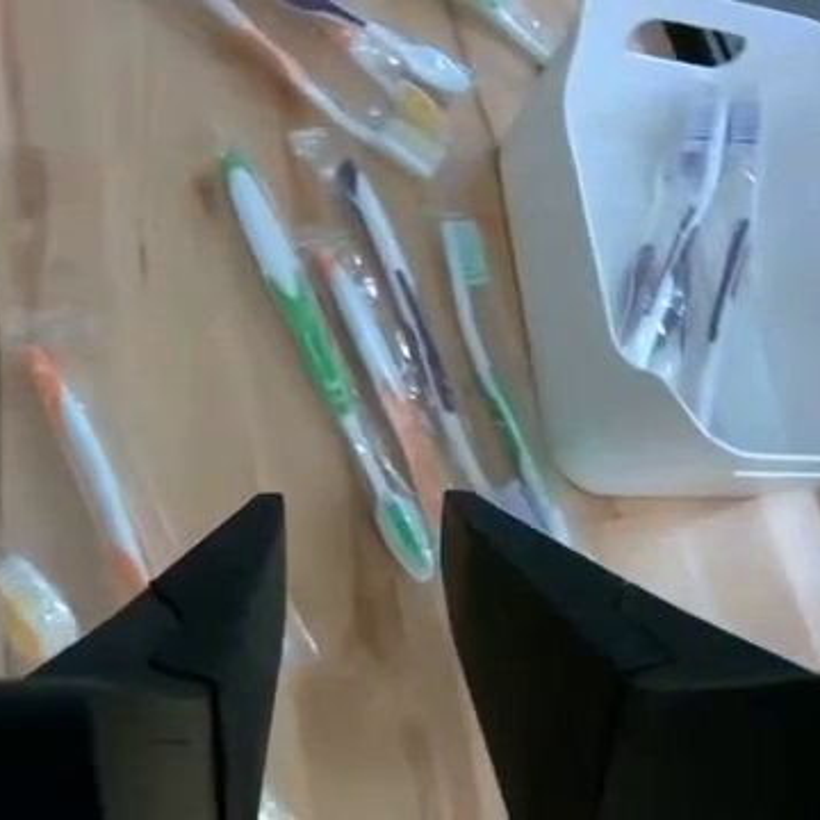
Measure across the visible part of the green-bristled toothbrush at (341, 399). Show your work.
Physical span ≈ 18.4 cm
Edge pixels: (223, 155), (429, 579)
Span in pixels = √((429 - 223)² + (579 - 155)²) = 471 px
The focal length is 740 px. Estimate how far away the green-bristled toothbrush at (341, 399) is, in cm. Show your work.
Distance = focal length × physical span / span in pixels = 740 × 18.4 / 471 = 28.9 cm
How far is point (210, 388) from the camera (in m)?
0.268
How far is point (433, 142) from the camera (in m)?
0.326
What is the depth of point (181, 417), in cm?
26.1
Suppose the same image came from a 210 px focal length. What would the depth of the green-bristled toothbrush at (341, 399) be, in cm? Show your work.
Distance = focal length × physical span / span in pixels = 210 × 18.4 / 471 = 8.2 cm
